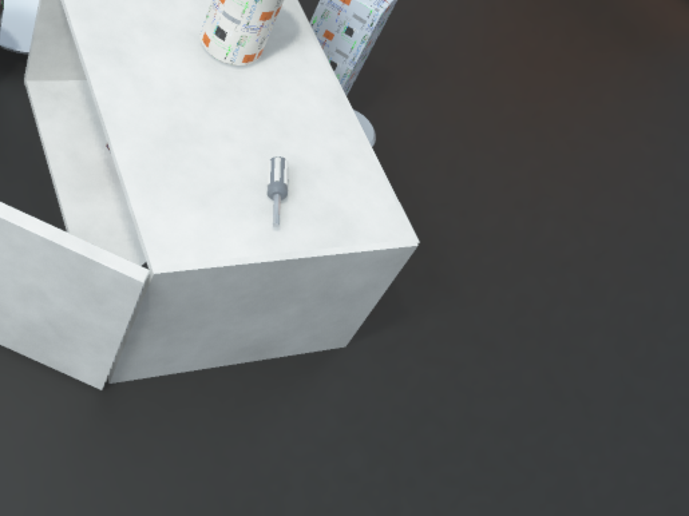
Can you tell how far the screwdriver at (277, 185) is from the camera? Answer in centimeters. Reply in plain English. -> The camera is separated from the screwdriver at (277, 185) by 88.5 centimeters.
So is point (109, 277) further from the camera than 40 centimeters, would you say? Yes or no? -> Yes.
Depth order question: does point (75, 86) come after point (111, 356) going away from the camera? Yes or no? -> Yes.
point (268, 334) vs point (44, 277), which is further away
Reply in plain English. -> Given point (268, 334) and point (44, 277), the farther one from the lens is point (268, 334).
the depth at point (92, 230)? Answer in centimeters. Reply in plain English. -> The distance from the camera to point (92, 230) is 102.0 centimeters.
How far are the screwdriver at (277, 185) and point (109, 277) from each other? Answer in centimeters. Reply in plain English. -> A string stretched from the screwdriver at (277, 185) to point (109, 277) would measure 17.5 centimeters.
